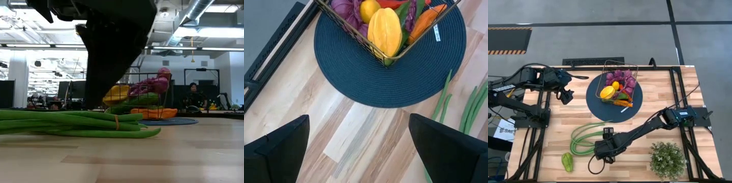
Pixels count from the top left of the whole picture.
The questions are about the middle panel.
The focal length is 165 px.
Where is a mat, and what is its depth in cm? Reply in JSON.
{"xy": [393, 81], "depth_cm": 39.5}
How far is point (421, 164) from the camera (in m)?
0.352
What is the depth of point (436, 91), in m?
0.378
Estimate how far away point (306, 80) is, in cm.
42.5
